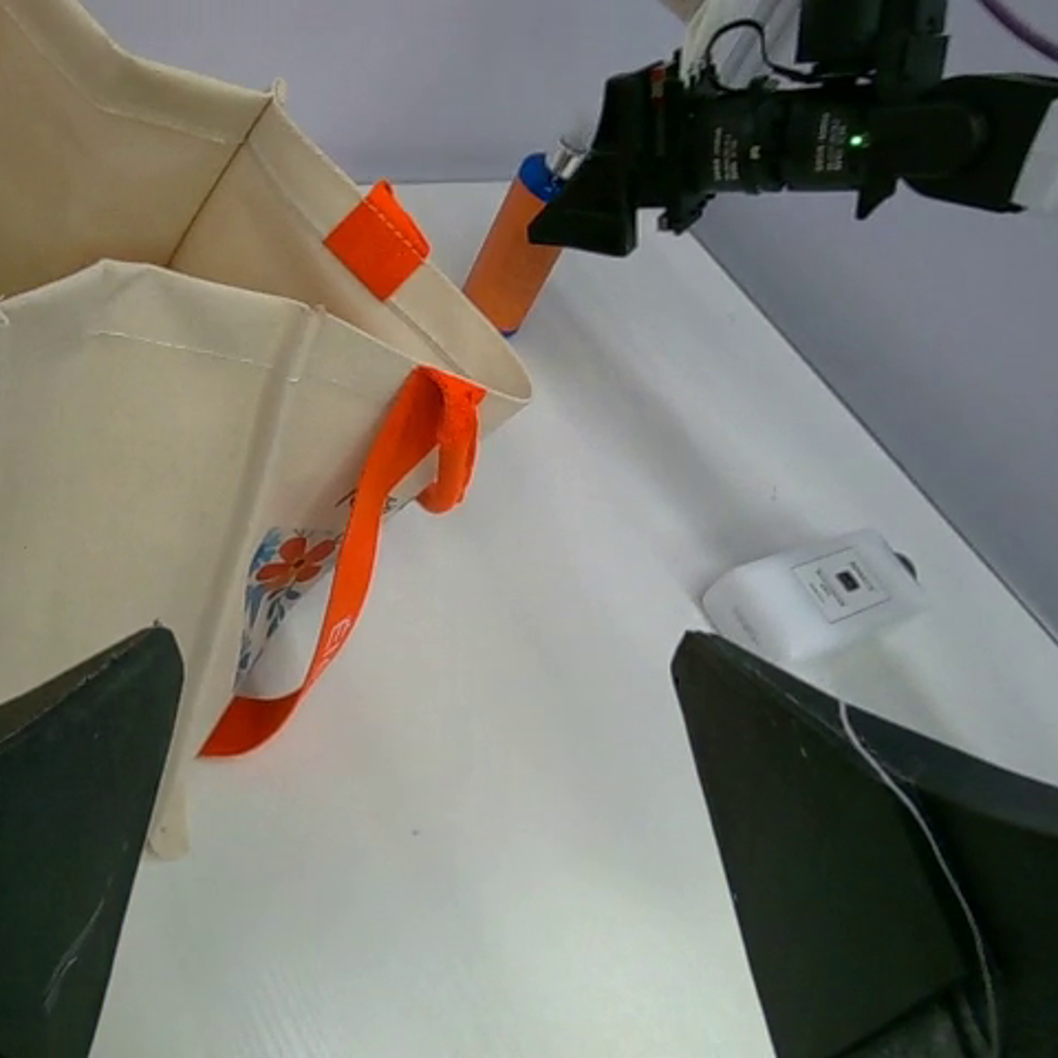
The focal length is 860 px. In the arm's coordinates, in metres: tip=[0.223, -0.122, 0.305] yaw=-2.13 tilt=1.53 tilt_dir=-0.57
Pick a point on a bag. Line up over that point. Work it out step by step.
Bag: at (78, 331)
Where the gripper would land: (209, 976)
Gap right in the image ≈ -0.091 m
Gap up in the image ≈ 0.133 m
Image right, in the arm's axes = (cos(yaw), sin(yaw)) = (cos(-2.13), sin(-2.13)) = (-0.531, -0.848)
Image up, in the arm's axes = (-sin(yaw), cos(yaw)) = (0.848, -0.531)
Move = gap right * image right + gap up * image up = -0.091 * (-0.531, -0.848) + 0.133 * (0.848, -0.531) = (0.161, 0.007) m
New position = tip + move = (0.223, -0.122) + (0.161, 0.007) = (0.384, -0.115) m
Distance to move = sqrt(0.161^2 + 0.007^2) = 0.161 m
Lined up to begin with (within 0.02 m)? 0.161 >= 0.02, so no
